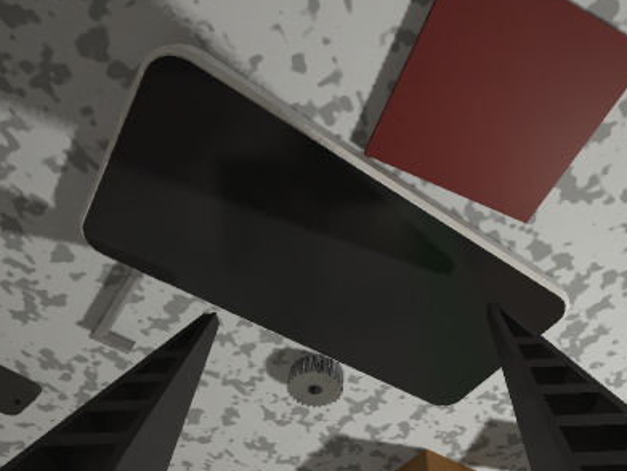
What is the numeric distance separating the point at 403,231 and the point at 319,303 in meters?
0.040

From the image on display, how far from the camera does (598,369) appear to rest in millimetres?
153

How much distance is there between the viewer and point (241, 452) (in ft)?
0.685

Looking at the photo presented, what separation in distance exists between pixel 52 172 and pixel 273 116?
7.4cm

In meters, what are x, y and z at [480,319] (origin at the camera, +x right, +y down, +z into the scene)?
(0.060, 0.030, 0.136)

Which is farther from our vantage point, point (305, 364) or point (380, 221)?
point (305, 364)

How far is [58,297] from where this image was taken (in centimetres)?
16.4

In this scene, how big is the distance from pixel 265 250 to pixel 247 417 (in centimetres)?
10.0

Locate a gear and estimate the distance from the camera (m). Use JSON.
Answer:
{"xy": [311, 375], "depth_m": 0.161}

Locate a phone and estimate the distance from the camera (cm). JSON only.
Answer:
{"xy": [302, 233], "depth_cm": 12.5}

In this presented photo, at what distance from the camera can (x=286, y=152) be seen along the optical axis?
11.2cm

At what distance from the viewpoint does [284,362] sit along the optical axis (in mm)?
171

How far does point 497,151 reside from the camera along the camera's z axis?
0.107m

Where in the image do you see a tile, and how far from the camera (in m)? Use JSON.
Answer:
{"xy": [502, 87], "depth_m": 0.097}

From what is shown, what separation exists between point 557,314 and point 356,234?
3.08 inches

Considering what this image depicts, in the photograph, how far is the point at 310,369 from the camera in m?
0.160

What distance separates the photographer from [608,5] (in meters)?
0.086

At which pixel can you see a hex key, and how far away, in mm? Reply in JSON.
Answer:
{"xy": [114, 313], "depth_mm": 159}

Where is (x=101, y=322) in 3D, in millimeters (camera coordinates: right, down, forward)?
(-74, 31, 162)

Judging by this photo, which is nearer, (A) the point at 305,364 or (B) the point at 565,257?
(B) the point at 565,257
